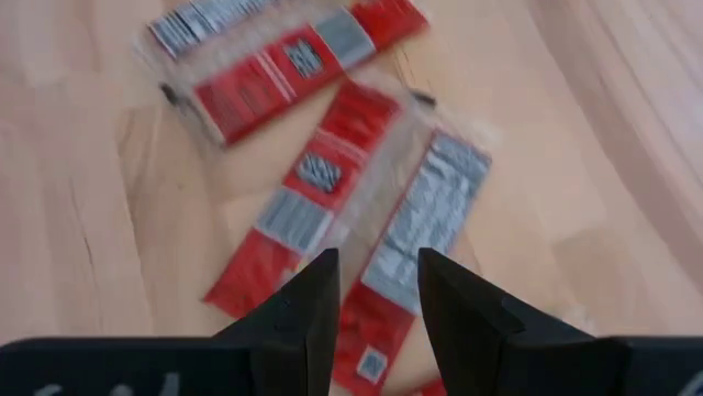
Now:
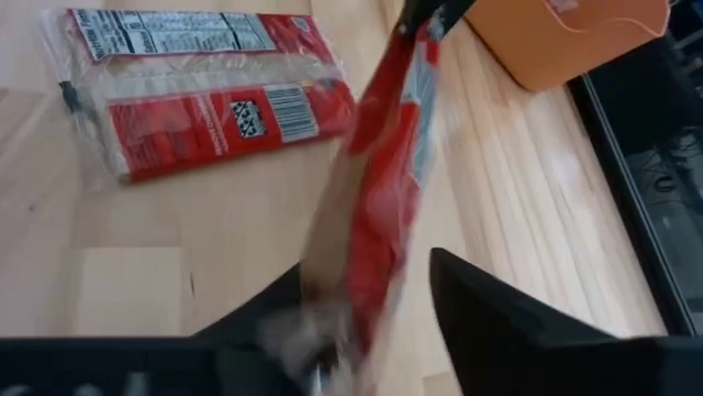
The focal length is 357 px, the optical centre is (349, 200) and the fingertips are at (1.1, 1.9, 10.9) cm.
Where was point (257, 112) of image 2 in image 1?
[310, 49]
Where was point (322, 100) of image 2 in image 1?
[371, 14]
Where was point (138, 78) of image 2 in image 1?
[208, 59]
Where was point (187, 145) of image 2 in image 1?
[260, 101]
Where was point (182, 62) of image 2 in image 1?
[237, 31]
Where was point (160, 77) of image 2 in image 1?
[224, 51]
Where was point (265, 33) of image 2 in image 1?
out of view
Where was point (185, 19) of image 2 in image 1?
out of view
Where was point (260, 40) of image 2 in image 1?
out of view
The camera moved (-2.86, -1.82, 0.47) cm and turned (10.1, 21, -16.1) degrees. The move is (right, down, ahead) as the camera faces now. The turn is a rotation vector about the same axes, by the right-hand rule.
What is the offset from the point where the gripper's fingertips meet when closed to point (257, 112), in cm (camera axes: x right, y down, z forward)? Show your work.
Match in image 1: (310, 49)
Lens distortion: small
With the camera's turn undone = (310, 49) rotated by (-10.1, -21, 16.1) degrees = (213, 85)
Parallax in x = 213 - 257 = -44 px
Pixels from centre = 213 - 349 = -136 px
Depth = (focal length × move right - pixels from centre × move ahead) / parallax = (357 × (-2.86) - (-136) × 0.47) / (-44) = (-1021.02 - (-63.92)) / (-44) = -957.1 / (-44) = 21.8 cm
Right of the camera = (x - centre x) × depth / focal length = (257 - 349) × 21.8 / 357 = -5.6 cm
Down from the camera = (y - centre y) × depth / focal length = (112 - 200) × 21.8 / 357 = -5.4 cm
Offset = (right, down, depth) - fingertips = (-5.6, -5.4, 21.8) - (1.1, 1.9, 10.9) = (-6.7, -7.3, 10.9) cm
Is that point where the fingertips would close? no
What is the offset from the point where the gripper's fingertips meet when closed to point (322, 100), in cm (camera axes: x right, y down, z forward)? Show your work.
Match in image 1: (371, 14)
Lens distortion: small
With the camera's turn undone = (371, 14) rotated by (-10.1, -21, 16.1) degrees = (282, 79)
Parallax in x = 282 - 322 = -40 px
Pixels from centre = 282 - 349 = -67 px
Depth = (focal length × move right - pixels from centre × move ahead) / parallax = (357 × (-2.86) - (-67) × 0.47) / (-40) = (-1021.02 - (-31.49)) / (-40) = -989.53 / (-40) = 24.7 cm
Right of the camera = (x - centre x) × depth / focal length = (322 - 349) × 24.7 / 357 = -1.9 cm
Down from the camera = (y - centre y) × depth / focal length = (100 - 200) × 24.7 / 357 = -6.9 cm
Offset = (right, down, depth) - fingertips = (-1.9, -6.9, 24.7) - (1.1, 1.9, 10.9) = (-3.0, -8.8, 13.8) cm
Is that point where the fingertips would close? no
